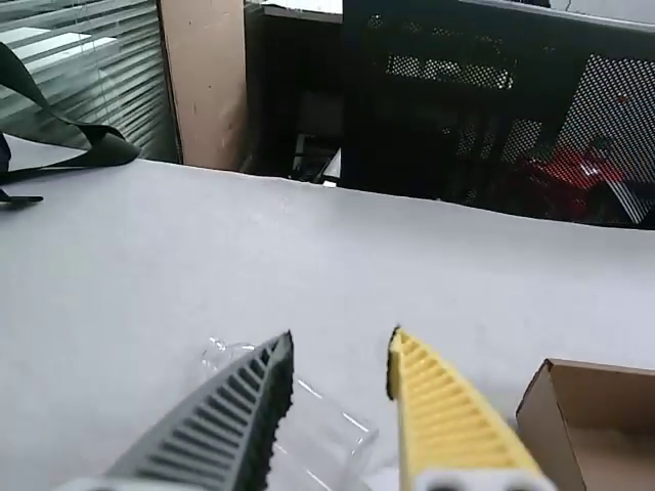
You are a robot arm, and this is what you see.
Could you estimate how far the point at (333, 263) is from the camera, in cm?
38.4
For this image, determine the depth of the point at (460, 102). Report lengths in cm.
53.2
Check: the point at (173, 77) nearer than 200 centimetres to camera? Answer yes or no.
Yes
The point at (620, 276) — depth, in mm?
407
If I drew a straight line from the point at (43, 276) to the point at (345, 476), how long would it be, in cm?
26.1
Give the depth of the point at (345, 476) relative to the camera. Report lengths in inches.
9.5
